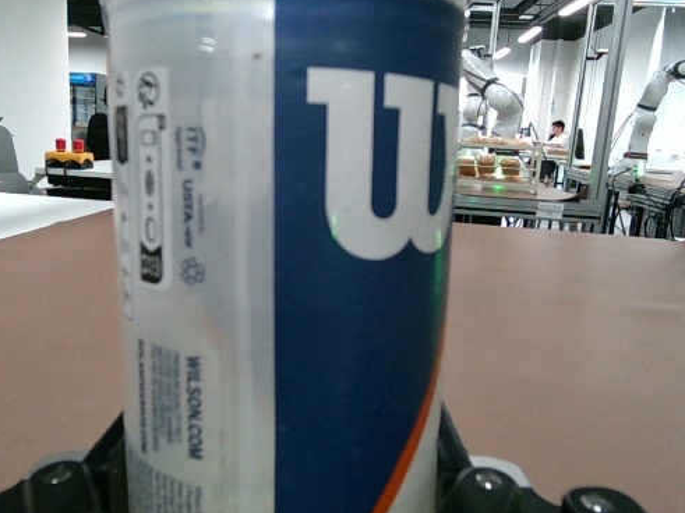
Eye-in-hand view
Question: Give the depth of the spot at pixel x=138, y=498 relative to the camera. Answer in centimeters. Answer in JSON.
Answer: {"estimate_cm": 10.8}

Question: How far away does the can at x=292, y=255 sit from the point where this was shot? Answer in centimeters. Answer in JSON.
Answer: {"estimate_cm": 8.7}

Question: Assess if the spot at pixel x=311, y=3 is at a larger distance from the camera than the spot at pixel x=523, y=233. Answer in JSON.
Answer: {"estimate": false}

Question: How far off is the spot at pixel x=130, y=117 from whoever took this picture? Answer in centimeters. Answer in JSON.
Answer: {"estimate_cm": 8.8}

